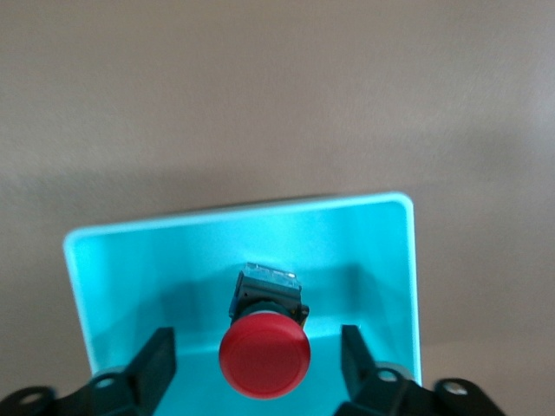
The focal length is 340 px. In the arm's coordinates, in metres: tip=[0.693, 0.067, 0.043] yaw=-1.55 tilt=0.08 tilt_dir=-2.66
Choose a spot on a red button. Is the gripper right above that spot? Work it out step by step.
Red button: at (264, 357)
Where the gripper would land: (259, 338)
Error right in the picture ≈ 0.003 m
Error up in the picture ≈ 0.007 m (as if seen from straight overhead; perspective puts the point's pixel below the landing spot)
Picture right, in the arm's axes = (cos(yaw), sin(yaw)) = (cos(-1.55), sin(-1.55)) = (0.021, -1.000)
Picture up, in the arm's axes = (-sin(yaw), cos(yaw)) = (1.000, 0.021)
Move = error right * picture right + error up * picture up = 0.003 * (0.021, -1.000) + 0.007 * (1.000, 0.021) = (0.007, -0.003) m
Goal = tip + move = (0.693, 0.067) + (0.007, -0.003) = (0.700, 0.064) m
Distance to move = sqrt(0.007^2 + (-0.003)^2) = 0.008 m
Lined up (within 0.02 m)? 0.008 < 0.02, so yes
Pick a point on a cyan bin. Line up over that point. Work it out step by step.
Cyan bin: at (131, 269)
Where the gripper would land: (259, 338)
Error right in the picture ≈ -0.066 m
Error up in the picture ≈ 0.029 m
Picture right, in the arm's axes = (cos(yaw), sin(yaw)) = (cos(-1.55), sin(-1.55)) = (0.021, -1.000)
Picture up, in the arm's axes = (-sin(yaw), cos(yaw)) = (1.000, 0.021)
Move = error right * picture right + error up * picture up = -0.066 * (0.021, -1.000) + 0.029 * (1.000, 0.021) = (0.028, 0.067) m
Goal = tip + move = (0.693, 0.067) + (0.028, 0.067) = (0.721, 0.134) m
Distance to move = sqrt(0.028^2 + 0.067^2) = 0.073 m
Lined up to begin with (within 0.02 m)? 0.073 >= 0.02, so no
